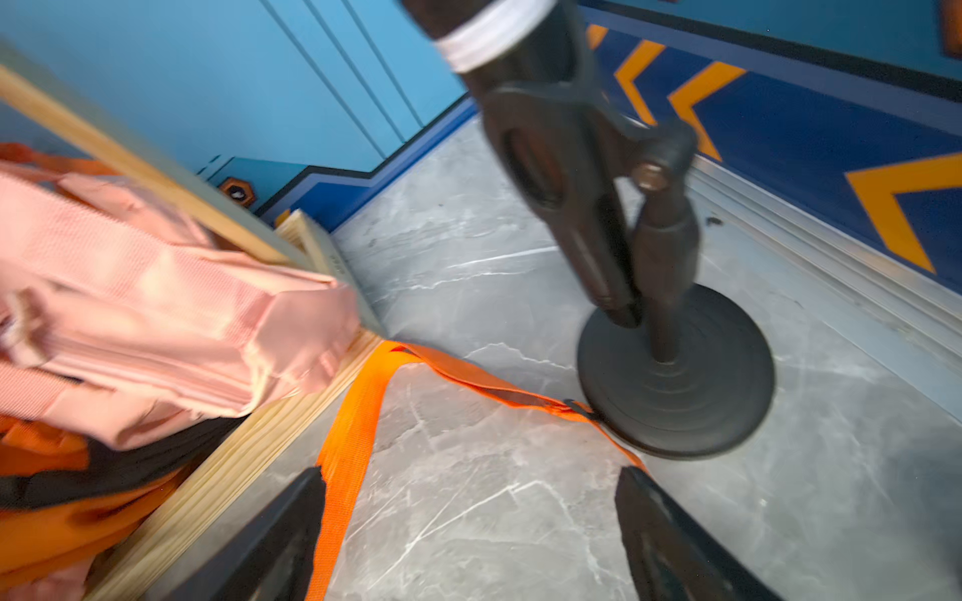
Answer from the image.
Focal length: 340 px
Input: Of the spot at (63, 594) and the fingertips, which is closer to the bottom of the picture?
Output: The spot at (63, 594) is nearer the bottom of the picture than the fingertips.
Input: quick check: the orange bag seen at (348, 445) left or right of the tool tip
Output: I'm going with left.
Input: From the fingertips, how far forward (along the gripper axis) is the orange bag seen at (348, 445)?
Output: Something like 15.0 cm.
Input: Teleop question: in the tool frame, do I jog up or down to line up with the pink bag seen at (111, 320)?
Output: For pointing at the pink bag seen at (111, 320), the required vertical shift in the gripper frame is down.
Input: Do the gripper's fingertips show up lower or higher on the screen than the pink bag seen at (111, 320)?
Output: The gripper's fingertips are lower in the camera image.
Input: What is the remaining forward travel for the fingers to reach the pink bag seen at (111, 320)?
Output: Roughly 16.2 cm ahead of the tips.
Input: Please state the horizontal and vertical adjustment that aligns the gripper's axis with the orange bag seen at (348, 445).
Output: Go 11.1 cm to the left and 16.1 cm down.
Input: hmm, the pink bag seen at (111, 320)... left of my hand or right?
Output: The pink bag seen at (111, 320)? left.
